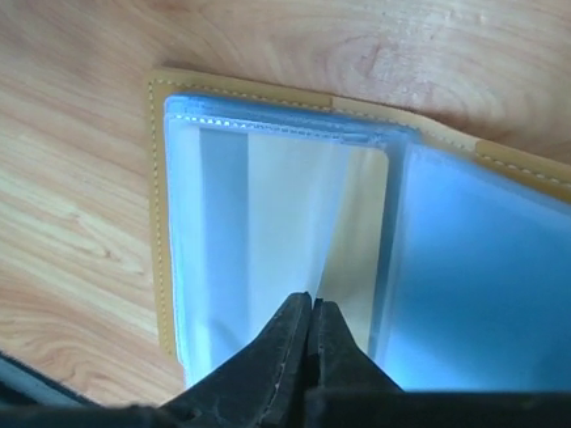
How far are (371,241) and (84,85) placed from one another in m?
0.11

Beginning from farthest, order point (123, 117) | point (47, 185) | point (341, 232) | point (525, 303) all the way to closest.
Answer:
point (47, 185), point (123, 117), point (341, 232), point (525, 303)

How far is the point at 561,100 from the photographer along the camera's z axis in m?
0.12

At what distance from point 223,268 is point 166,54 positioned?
0.06 m

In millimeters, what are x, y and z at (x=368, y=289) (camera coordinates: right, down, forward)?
(22, 20, 145)

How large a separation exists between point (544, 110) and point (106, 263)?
0.16 m

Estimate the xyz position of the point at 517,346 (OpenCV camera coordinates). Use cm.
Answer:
(5.5, 3.1, 12.6)

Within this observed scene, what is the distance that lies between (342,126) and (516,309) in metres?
0.06

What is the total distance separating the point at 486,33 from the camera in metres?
0.12

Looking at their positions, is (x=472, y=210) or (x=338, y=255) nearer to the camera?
(x=472, y=210)

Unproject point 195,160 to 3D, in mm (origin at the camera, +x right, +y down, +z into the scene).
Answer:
(-24, -15, 160)

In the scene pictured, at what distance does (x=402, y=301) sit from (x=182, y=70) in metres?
0.09

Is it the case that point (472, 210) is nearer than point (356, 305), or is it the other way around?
point (472, 210)

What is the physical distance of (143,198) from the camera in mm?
191

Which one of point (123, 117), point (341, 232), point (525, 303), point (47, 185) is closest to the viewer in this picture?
point (525, 303)

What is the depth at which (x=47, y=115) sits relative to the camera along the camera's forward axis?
0.650 feet

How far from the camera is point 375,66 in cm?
13.8

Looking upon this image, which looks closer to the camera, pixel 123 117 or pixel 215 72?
pixel 215 72

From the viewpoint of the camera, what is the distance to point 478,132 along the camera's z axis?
0.13m

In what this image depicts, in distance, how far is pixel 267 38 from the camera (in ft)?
0.49

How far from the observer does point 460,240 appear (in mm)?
129

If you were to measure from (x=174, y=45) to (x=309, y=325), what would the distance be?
0.09 metres

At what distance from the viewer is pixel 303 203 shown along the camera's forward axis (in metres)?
0.15
